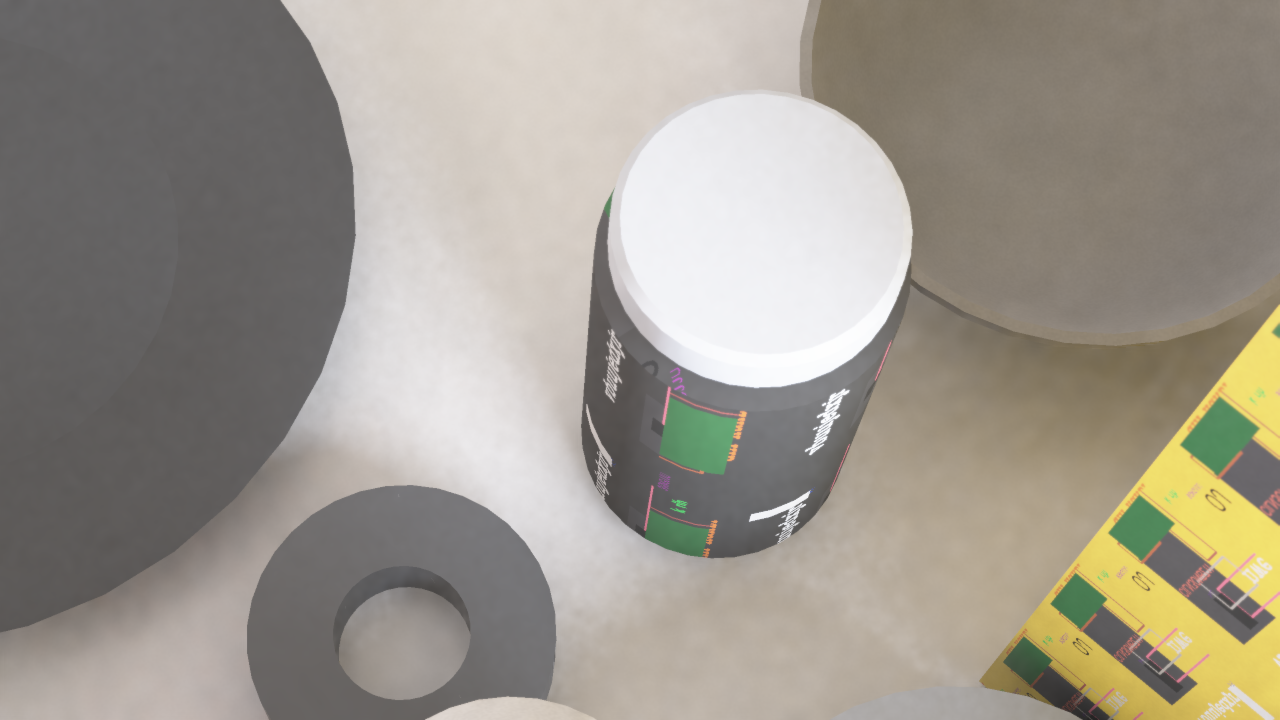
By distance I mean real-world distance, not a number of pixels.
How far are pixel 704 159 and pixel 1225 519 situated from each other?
12.7cm

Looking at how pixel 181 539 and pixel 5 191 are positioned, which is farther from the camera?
pixel 5 191

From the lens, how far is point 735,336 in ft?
1.509

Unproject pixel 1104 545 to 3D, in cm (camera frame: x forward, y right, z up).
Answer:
(45.8, 9.0, -3.6)

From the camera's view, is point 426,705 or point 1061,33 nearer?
point 426,705

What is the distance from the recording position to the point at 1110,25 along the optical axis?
631 mm

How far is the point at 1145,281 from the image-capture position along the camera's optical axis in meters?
0.604

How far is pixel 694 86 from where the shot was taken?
2.061 feet

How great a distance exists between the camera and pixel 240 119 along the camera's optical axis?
60.5 centimetres

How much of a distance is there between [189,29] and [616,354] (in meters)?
0.186

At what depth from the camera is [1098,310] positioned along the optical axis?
596 millimetres

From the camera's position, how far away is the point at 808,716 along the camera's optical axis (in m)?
0.570

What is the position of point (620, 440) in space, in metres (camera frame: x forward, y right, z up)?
(0.530, -0.004, -0.018)

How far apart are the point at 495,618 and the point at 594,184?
0.124m

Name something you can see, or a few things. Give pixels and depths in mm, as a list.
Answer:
- bowl (1071, 154): 622 mm

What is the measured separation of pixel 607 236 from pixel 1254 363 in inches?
6.28

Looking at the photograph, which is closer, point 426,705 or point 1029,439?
point 426,705

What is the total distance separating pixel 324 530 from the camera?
561mm
